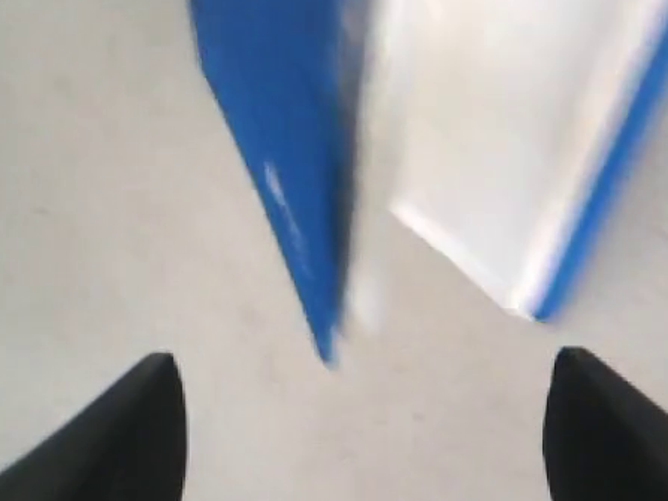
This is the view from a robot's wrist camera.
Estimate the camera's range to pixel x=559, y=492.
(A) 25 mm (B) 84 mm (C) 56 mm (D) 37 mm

(B)

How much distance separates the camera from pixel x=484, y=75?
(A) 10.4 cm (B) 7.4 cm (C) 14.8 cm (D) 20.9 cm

(D)

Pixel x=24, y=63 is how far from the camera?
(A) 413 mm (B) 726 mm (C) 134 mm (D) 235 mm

(A)

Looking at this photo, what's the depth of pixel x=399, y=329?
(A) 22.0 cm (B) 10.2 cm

(A)

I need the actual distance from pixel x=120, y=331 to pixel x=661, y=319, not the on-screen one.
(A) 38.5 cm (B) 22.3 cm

(B)

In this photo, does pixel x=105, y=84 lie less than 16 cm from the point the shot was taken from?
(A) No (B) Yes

(A)

